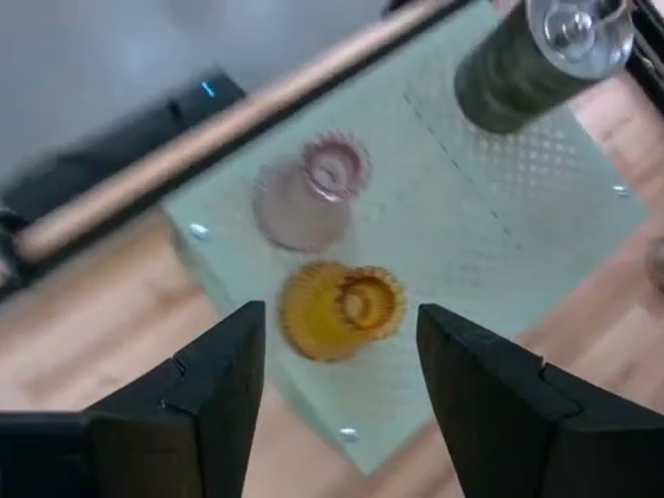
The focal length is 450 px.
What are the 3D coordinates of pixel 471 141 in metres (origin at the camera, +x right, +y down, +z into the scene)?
(0.109, -0.085, 0.363)

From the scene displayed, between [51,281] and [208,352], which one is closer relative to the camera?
[208,352]

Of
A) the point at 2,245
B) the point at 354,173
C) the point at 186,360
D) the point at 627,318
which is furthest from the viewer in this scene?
the point at 627,318

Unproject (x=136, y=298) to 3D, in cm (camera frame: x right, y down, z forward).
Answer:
(-18.9, 4.7, 41.9)

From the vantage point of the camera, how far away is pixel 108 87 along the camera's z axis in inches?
50.68

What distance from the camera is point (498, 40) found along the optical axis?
312 millimetres

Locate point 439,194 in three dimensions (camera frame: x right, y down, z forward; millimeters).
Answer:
(81, -42, 350)

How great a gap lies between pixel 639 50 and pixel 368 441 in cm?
61.9

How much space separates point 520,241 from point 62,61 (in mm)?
1416

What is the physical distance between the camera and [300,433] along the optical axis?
17.31 inches

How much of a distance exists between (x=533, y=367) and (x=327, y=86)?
0.471 metres

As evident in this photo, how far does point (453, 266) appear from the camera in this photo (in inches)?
13.48

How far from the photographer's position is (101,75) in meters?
1.288

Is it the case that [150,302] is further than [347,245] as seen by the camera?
Yes

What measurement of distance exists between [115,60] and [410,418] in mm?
1397

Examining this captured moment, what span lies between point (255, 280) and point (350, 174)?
0.104 metres

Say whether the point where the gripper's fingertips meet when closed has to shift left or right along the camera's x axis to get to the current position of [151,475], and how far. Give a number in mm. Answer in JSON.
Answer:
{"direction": "left", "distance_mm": 21}

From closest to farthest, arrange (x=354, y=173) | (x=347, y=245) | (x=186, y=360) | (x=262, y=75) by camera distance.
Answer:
(x=186, y=360)
(x=354, y=173)
(x=347, y=245)
(x=262, y=75)

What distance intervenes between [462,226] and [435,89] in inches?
4.38

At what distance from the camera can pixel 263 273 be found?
1.006 ft

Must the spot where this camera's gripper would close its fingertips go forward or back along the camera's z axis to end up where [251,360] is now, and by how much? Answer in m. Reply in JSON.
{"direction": "back", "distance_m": 0.026}

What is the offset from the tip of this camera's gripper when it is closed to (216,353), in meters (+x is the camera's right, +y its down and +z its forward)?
(-0.023, -0.002, -0.033)

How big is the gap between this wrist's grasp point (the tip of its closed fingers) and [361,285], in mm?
145

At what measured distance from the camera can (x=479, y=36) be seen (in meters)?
0.377

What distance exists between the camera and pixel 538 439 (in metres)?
0.062

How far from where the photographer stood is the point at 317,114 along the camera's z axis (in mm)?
332

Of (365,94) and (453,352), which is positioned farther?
(365,94)
